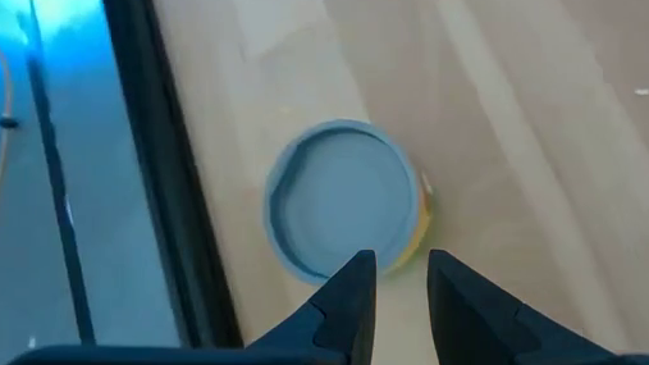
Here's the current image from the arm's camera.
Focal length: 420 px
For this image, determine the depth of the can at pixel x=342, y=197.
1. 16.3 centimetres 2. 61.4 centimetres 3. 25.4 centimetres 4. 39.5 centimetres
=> 1
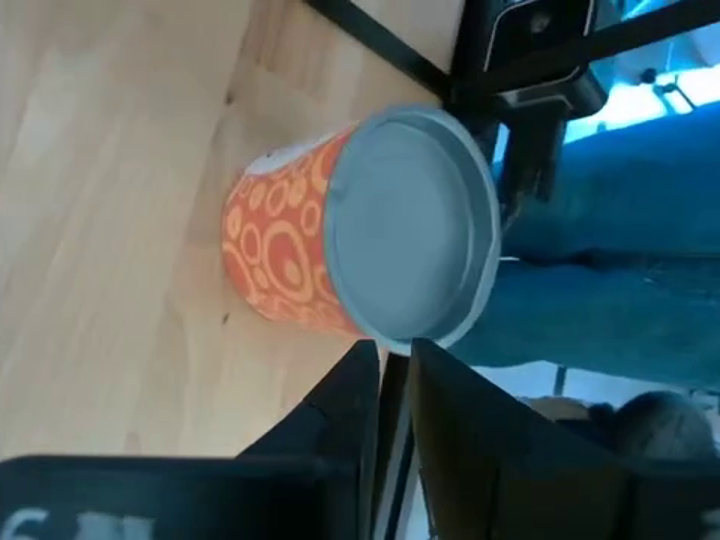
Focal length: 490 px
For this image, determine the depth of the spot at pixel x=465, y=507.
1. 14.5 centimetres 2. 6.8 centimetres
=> 2
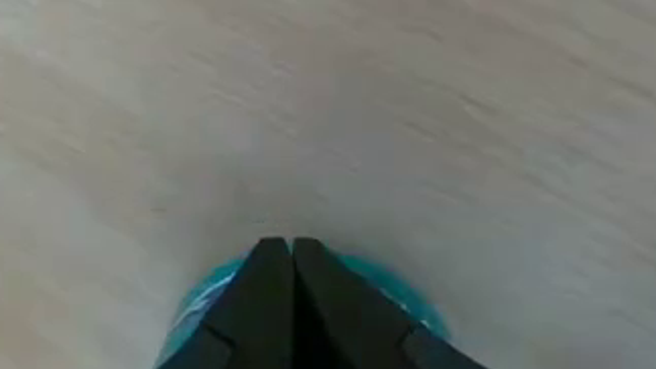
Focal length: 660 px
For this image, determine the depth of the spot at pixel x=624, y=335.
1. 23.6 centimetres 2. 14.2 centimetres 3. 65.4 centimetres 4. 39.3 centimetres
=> 2
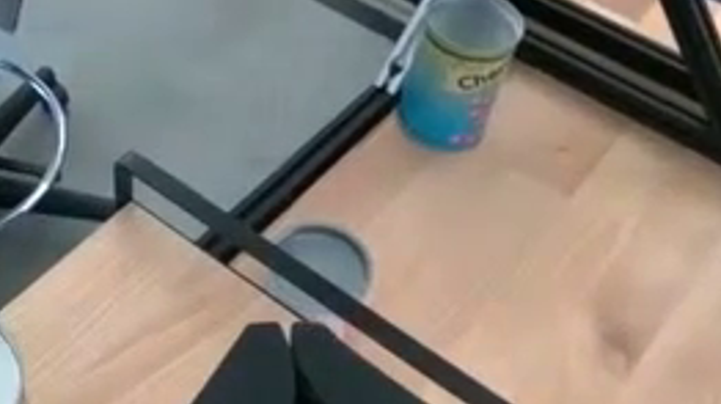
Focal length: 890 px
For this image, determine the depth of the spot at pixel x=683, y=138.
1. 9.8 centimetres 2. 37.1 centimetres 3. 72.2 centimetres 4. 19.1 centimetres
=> 3
